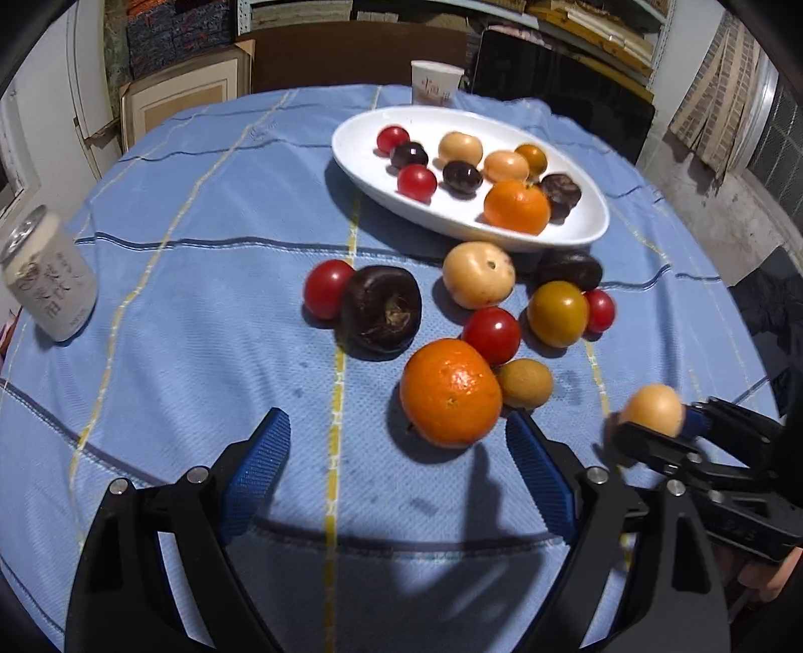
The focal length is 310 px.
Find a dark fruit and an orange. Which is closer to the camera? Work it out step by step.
Dark fruit: at (380, 305), depth ≈ 14.0 cm
Orange: at (450, 393), depth ≈ 10.9 cm
Compare the depths: 10.9 < 14.0
Closer: orange
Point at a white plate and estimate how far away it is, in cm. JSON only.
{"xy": [450, 216], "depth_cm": 16.4}
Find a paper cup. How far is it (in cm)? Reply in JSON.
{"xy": [436, 82], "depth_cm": 30.3}
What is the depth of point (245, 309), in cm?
16.4
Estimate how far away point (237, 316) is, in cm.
16.0
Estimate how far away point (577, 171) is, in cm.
26.1
